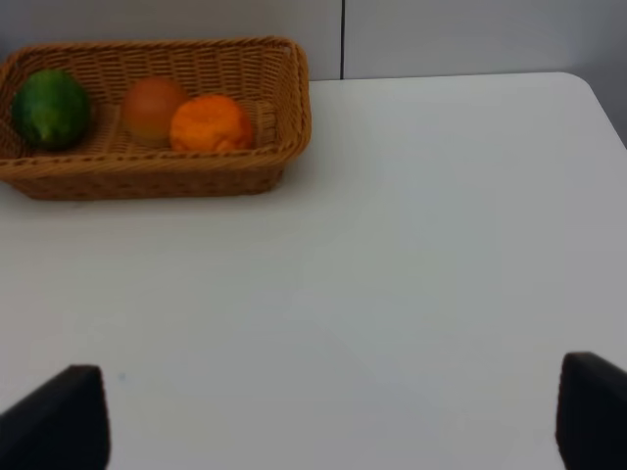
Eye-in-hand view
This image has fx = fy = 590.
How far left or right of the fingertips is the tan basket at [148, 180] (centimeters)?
14.3 to the left

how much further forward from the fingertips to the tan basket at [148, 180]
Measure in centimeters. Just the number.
38.9

